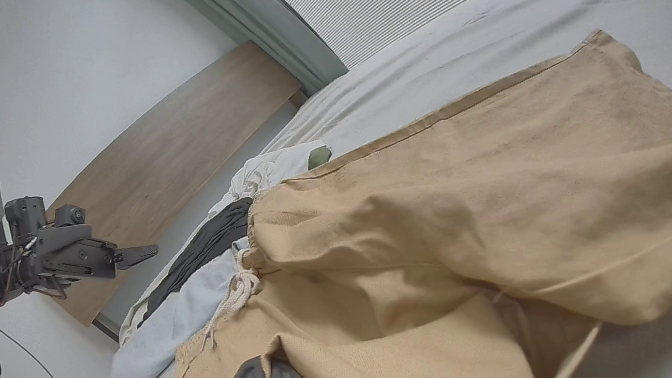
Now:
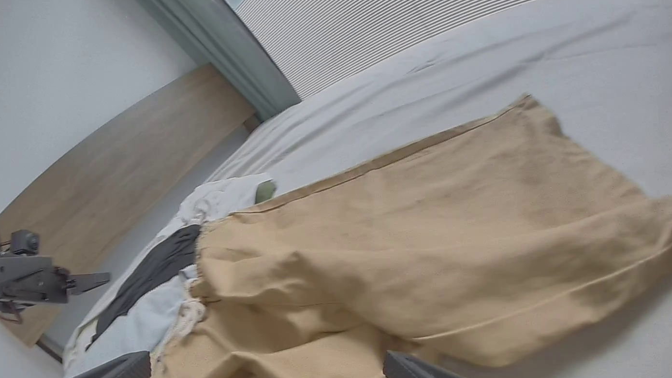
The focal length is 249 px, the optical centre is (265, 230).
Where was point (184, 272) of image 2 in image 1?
[236, 245]
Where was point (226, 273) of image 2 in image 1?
[283, 237]
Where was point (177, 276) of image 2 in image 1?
[229, 249]
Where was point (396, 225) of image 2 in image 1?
[480, 173]
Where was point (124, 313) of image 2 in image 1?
[176, 289]
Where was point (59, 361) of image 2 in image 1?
[116, 340]
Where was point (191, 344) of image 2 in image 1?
[243, 318]
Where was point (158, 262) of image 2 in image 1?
[210, 237]
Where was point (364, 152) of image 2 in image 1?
[428, 104]
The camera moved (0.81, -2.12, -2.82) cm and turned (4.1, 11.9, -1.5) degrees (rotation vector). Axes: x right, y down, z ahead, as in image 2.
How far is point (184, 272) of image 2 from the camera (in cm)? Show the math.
Match in image 1: (236, 245)
Lens distortion: small
Without the rotation = (236, 245) rotated by (-4.1, -11.9, 1.5) degrees = (180, 263)
Disparity in y = 263 - 272 = -9 px, too small to triangulate
Estimated depth ~ 38.1 cm
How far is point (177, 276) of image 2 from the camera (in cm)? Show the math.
Match in image 1: (229, 249)
Lens distortion: small
Without the rotation = (229, 249) rotated by (-4.1, -11.9, 1.5) degrees = (172, 267)
Disparity in y = 267 - 276 = -9 px, too small to triangulate
Estimated depth ~ 41.2 cm
